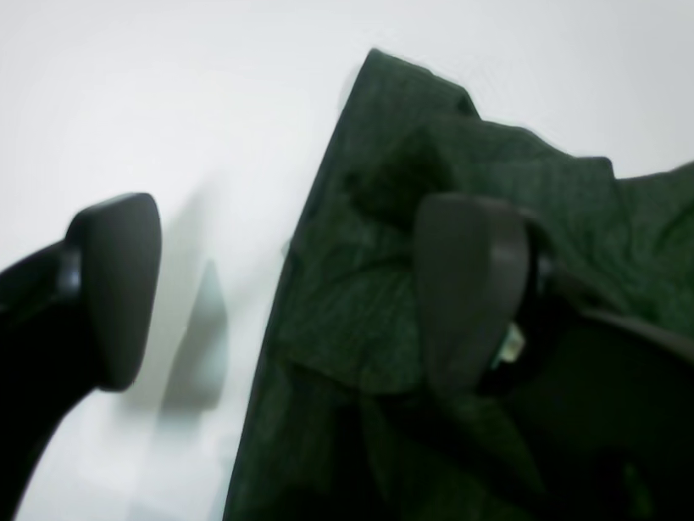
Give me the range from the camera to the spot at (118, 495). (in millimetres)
Approximately 140 mm.
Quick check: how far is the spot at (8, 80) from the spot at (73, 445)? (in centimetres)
Approximately 11.7 cm.
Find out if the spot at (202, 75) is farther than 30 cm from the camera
No.
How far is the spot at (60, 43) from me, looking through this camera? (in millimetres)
Approximately 138 mm.
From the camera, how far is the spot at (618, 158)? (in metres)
Approximately 0.178 m.
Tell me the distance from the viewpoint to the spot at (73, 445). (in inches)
Approximately 5.4 in.
